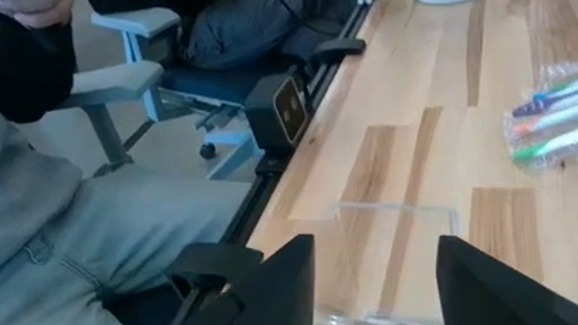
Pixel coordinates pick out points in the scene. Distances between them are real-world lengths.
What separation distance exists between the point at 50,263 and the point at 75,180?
0.16 metres

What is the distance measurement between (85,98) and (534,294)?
0.83 metres

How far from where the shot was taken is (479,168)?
30.7 cm

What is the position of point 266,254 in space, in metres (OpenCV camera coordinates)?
(-0.014, 0.059, 0.297)

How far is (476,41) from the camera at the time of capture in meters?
0.46

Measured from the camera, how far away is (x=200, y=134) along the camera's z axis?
218.6cm

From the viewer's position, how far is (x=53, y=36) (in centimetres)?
53.0

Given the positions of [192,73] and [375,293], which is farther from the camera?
[192,73]

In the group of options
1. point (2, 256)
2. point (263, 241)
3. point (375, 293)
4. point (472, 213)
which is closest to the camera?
point (375, 293)

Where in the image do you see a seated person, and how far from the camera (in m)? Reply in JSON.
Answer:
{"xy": [6, 202], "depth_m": 0.642}

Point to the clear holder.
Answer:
[392,266]

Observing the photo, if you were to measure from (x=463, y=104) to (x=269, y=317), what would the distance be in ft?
1.14

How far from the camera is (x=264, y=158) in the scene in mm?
382

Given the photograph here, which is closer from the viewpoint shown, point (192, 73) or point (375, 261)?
point (375, 261)

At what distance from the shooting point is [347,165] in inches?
13.74

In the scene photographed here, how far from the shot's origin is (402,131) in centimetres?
36.5

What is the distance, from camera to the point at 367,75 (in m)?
0.46

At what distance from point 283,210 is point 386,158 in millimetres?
88

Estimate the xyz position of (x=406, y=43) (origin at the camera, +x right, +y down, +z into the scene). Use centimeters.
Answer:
(12.9, -12.9, 49.3)
